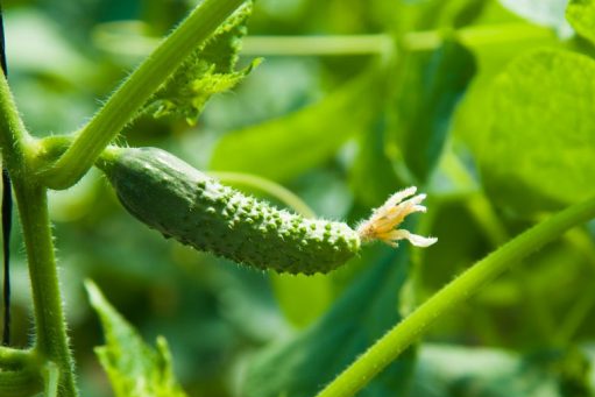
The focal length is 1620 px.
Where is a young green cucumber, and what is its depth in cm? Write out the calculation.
Location: (242, 215)
Endpoints: (98, 164), (429, 243)
Span in pixels = √((429 - 98)² + (243 - 164)²) = 340 px
True span ≈ 8.0 cm
Distance from the camera = focal length × true span / span in pixels = 1620 × 8.0 / 340 = 38.1 cm
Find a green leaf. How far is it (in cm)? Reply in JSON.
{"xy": [325, 362], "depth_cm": 54.7}
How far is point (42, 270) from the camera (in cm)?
38.1
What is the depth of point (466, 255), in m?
0.707
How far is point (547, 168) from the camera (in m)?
0.485
